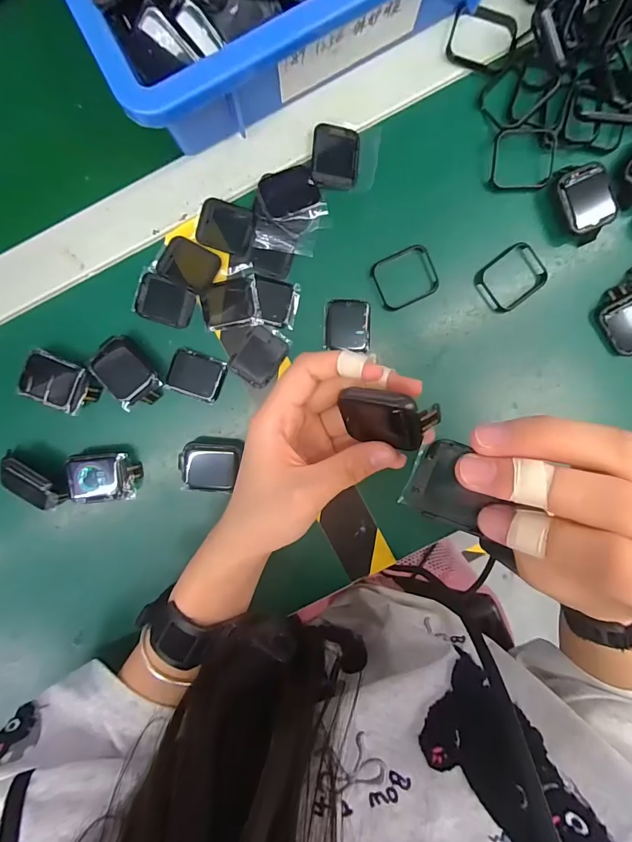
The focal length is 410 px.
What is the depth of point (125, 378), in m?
0.28
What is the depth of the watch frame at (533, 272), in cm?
30.2
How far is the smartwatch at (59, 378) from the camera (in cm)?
28.9
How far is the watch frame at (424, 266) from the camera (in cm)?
29.8
